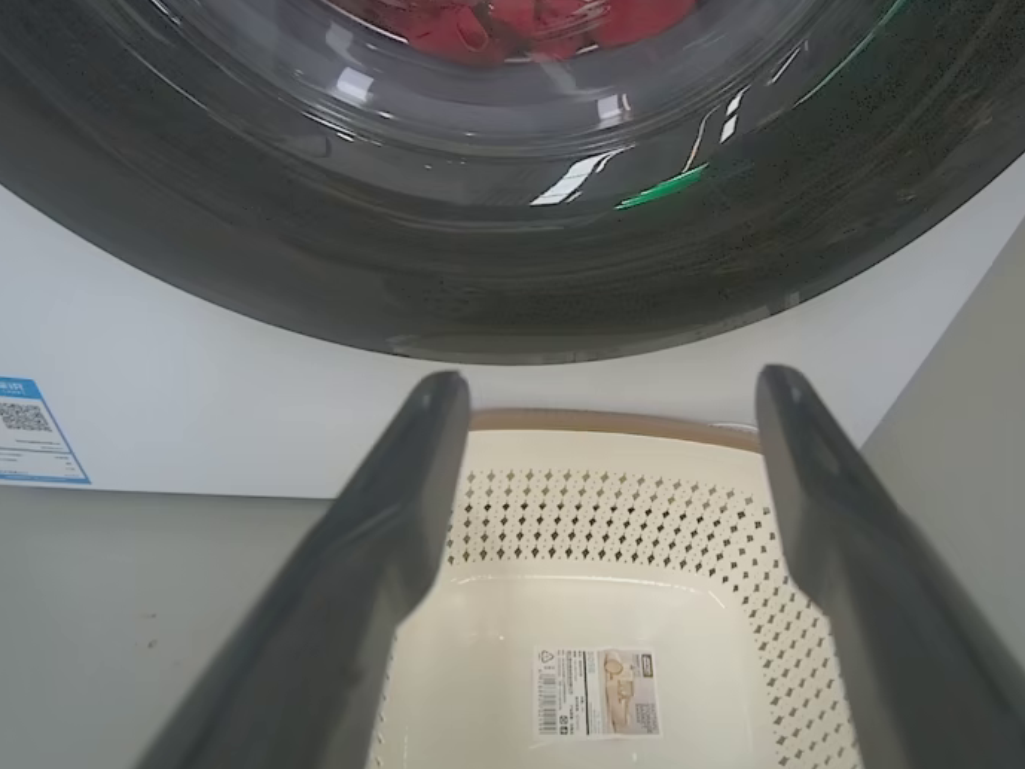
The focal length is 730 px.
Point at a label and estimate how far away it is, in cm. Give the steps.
Pixel: (594, 684)
Edges: (534, 693), (656, 693)
Size in the image = 656 - 534 = 122 px
Actual size ≈ 8.4 cm
Depth = focal length × actual size / size in the image = 730 × 8.4 / 122 = 50.3 cm
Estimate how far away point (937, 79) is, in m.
0.300
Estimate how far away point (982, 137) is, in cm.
30.7
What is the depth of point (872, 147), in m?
0.321
